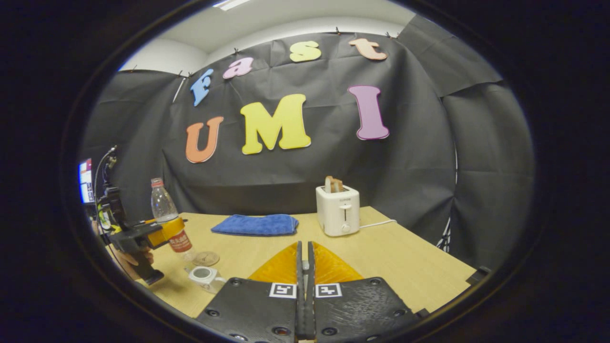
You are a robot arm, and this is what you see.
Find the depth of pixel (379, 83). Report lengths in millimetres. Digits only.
548
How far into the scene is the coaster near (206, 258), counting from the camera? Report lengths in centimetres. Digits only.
37.0
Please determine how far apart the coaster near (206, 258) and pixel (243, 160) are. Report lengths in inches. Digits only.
23.2
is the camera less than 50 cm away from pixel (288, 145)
no
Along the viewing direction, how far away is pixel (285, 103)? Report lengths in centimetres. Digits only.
69.5
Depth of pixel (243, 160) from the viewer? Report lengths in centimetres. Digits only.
79.1
